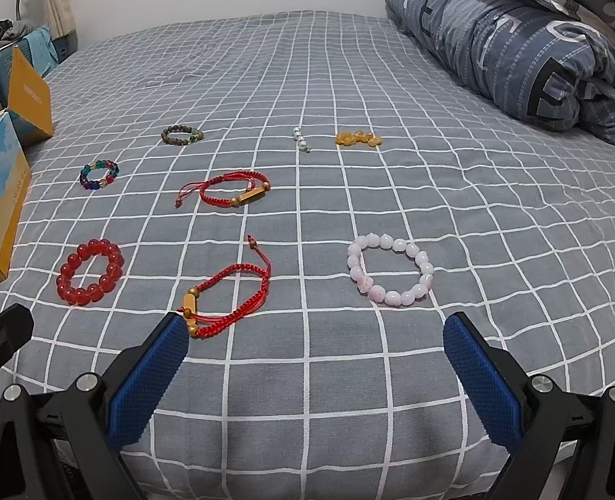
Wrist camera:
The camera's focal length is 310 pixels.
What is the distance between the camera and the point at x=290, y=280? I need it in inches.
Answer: Roughly 9.2 inches from the viewpoint.
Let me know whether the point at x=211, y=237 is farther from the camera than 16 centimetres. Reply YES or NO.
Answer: YES
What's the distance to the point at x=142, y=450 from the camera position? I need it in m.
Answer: Close to 0.141 metres.
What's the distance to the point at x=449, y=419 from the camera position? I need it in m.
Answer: Close to 0.153 metres.
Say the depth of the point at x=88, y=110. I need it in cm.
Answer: 52.5 centimetres.
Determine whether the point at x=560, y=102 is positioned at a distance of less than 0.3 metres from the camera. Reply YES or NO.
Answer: NO
